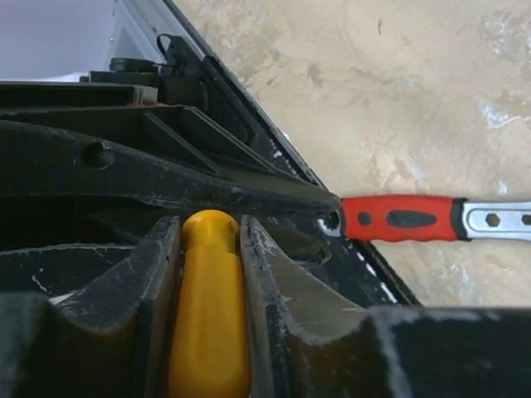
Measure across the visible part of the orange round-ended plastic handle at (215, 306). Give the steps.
Actual size: about 1.4 cm
Endpoints: (178, 306), (244, 306)
Apparent size = 244 - 178 = 66 px
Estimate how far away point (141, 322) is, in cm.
7.3
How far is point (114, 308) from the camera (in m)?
0.08
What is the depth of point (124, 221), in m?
0.16
